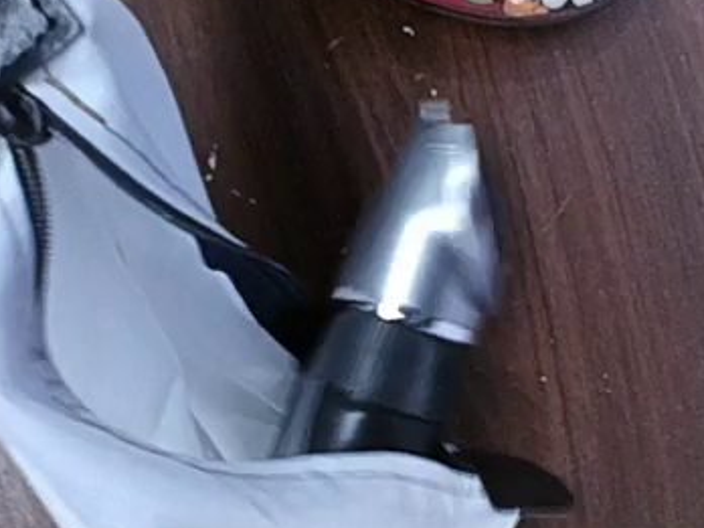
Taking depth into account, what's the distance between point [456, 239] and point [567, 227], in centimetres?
About 6.5 cm, straight-line.
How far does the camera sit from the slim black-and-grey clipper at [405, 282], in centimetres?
It's 16.7 cm away.
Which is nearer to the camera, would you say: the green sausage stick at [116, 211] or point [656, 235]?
I don't see a green sausage stick.
